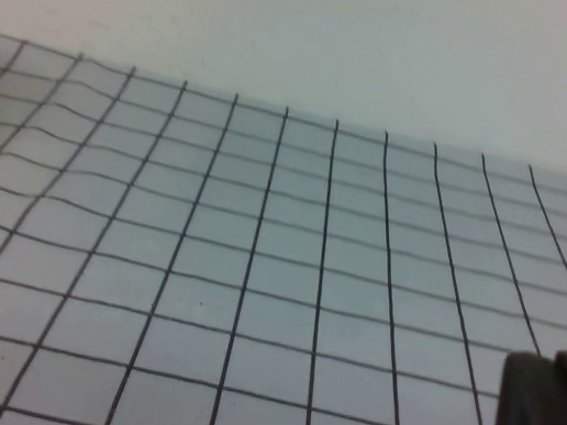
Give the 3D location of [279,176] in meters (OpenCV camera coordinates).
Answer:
(-0.003, -0.030, 0.548)

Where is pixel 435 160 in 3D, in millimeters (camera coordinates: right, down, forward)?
(144, -49, 634)

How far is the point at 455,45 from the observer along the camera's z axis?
0.60 metres

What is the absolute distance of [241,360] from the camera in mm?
380

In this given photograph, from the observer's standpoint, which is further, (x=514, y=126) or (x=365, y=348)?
(x=514, y=126)

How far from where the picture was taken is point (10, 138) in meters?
0.50

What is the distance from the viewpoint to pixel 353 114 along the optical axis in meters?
0.65

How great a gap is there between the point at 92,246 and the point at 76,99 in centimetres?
18.9

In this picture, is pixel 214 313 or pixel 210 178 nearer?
pixel 214 313

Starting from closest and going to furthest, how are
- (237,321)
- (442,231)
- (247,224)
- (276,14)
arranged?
1. (237,321)
2. (247,224)
3. (442,231)
4. (276,14)

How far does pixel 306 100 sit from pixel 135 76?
16.1 cm

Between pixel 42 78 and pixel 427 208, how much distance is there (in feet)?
1.14

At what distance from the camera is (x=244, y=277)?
0.44 meters

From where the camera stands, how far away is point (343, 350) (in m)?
0.41

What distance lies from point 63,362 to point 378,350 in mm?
185

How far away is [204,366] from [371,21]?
0.36m

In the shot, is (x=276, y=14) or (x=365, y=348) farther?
(x=276, y=14)

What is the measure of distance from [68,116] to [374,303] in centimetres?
28.7

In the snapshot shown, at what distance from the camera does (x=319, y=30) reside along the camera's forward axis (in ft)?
1.98

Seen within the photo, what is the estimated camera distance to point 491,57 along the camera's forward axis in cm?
60.9

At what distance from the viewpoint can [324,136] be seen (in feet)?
2.04

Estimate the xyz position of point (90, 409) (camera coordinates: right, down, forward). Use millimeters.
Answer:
(-96, 98, 331)

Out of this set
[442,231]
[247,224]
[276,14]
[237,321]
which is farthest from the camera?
[276,14]
